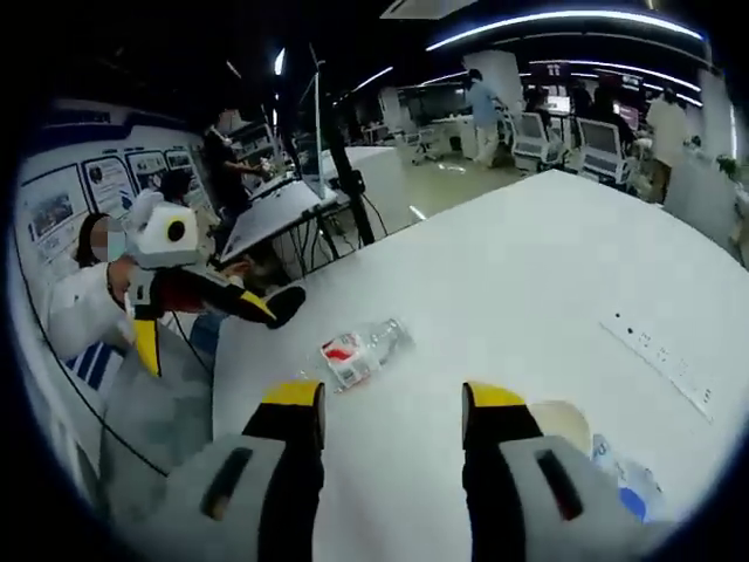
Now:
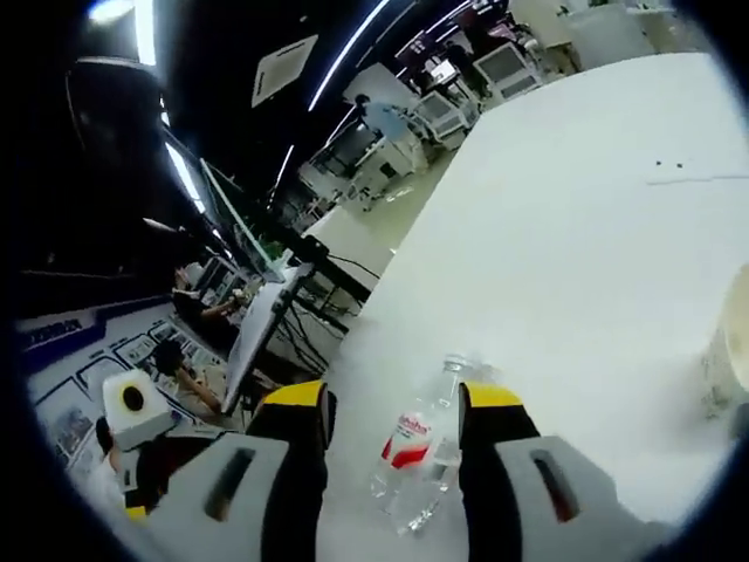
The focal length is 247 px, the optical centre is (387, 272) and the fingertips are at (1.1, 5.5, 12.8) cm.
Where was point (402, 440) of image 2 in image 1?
[339, 344]
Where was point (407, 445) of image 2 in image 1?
[341, 347]
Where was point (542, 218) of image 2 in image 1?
[519, 281]
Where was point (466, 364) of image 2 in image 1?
[399, 326]
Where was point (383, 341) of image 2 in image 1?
[361, 281]
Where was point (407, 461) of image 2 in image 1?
[335, 356]
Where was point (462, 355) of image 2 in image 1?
[401, 320]
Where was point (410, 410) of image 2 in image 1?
[354, 331]
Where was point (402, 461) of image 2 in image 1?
[331, 354]
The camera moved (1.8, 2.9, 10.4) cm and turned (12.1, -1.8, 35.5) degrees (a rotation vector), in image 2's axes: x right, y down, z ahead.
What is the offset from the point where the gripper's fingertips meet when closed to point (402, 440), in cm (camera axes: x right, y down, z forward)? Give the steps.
Match in image 1: (339, 344)
Lens distortion: too large to triangulate
Estimated depth ≈ 15.0 cm
Right of the camera ≈ 1.0 cm
Down from the camera ≈ 12.3 cm
Offset = (right, down, depth) - fingertips = (1.0, 12.3, 15.0) - (1.1, 5.5, 12.8) = (-0.1, 6.8, 2.2) cm
Would the fingertips close on that exact spot? no
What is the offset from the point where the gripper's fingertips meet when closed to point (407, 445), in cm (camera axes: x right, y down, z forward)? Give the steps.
Match in image 1: (341, 347)
Lens distortion: too large to triangulate
Estimated depth ≈ 14.4 cm
Right of the camera ≈ 1.4 cm
Down from the camera ≈ 12.3 cm
Offset = (right, down, depth) - fingertips = (1.4, 12.3, 14.4) - (1.1, 5.5, 12.8) = (0.3, 6.8, 1.6) cm
Would the fingertips close on that exact spot? no
